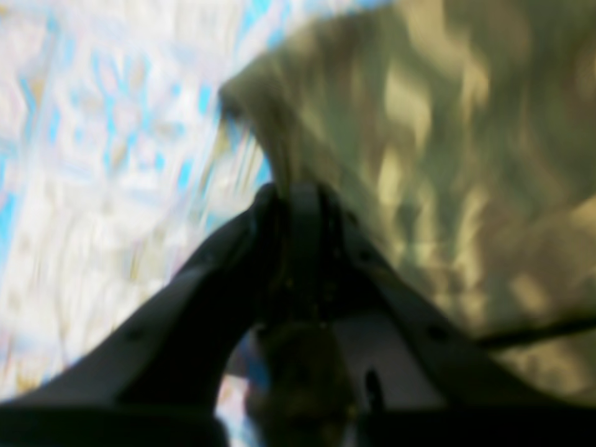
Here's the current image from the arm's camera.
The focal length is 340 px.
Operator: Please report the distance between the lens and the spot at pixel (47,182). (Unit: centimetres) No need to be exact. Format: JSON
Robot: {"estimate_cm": 19}
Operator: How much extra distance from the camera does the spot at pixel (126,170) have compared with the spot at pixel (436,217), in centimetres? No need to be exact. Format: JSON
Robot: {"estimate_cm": 4}
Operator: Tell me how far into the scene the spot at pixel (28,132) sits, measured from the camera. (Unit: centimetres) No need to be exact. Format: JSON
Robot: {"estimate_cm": 19}
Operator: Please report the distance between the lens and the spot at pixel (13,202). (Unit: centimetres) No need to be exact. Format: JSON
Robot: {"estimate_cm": 19}
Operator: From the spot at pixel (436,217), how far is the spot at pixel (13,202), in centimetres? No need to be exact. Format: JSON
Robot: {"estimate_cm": 23}
